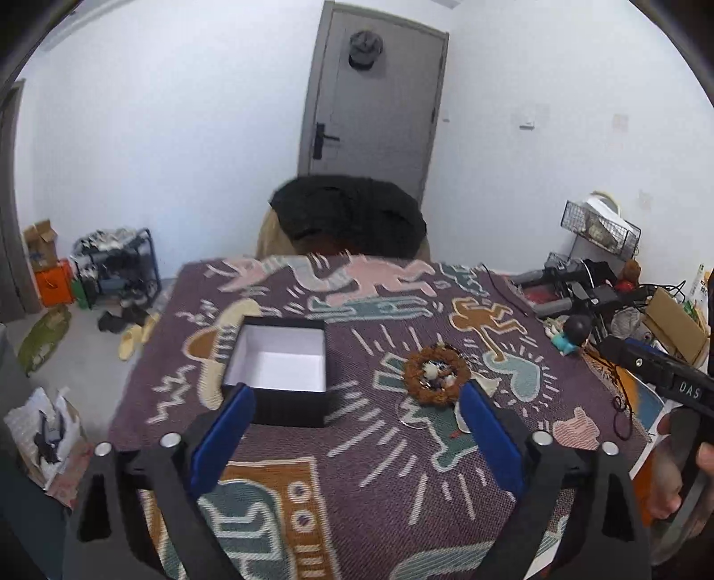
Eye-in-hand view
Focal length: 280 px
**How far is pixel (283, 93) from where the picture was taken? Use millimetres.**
about 1238 mm

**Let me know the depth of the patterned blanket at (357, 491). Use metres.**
about 0.214 m

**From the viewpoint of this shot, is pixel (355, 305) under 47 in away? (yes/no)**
yes

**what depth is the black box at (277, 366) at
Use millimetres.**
about 335 mm

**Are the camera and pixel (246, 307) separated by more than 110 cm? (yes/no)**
no

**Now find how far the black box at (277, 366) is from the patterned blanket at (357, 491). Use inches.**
about 7.3 in

